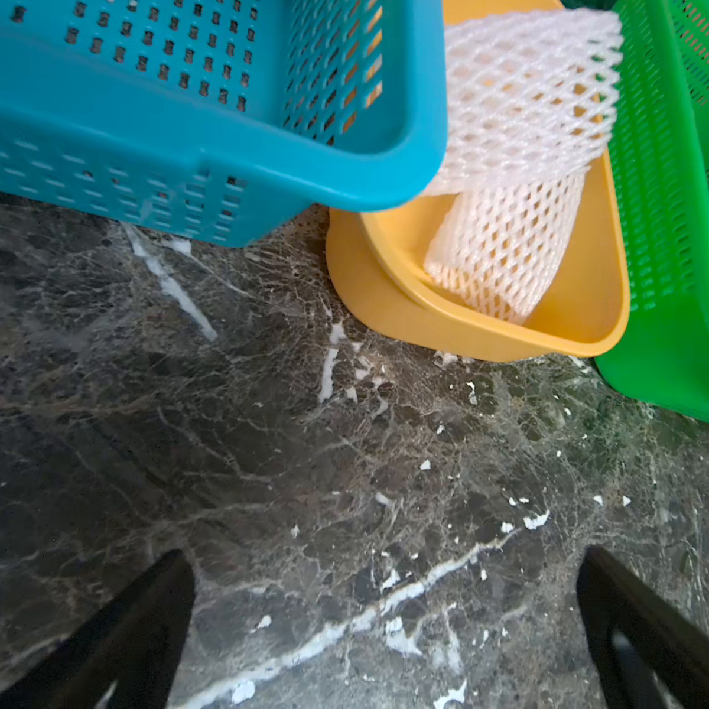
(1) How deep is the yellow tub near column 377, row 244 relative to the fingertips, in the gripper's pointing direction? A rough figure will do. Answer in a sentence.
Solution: Along where the gripper points, the separation between its tips and the yellow tub is 0.08 metres.
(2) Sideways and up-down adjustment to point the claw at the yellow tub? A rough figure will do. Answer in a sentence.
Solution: The alignment correction needed for the yellow tub in the tool frame is 0.00 metres to the left and 0.05 metres up.
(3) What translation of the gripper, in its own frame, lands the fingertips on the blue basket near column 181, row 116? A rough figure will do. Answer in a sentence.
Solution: The TCP reaches the blue basket near column 181, row 116 after a tool-frame translation of 0.04 metres to the left, 0.09 metres up and 0.03 metres forward.
